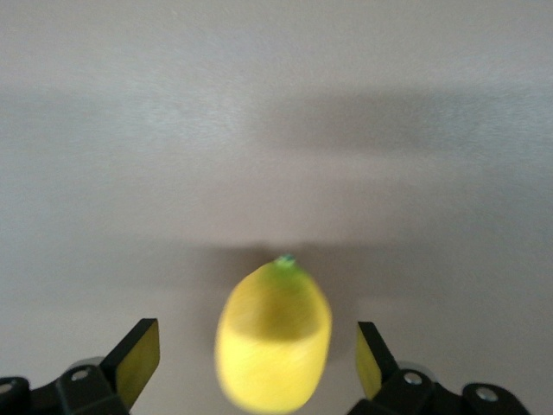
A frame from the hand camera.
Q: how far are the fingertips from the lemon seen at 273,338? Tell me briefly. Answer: approx 0.009 m
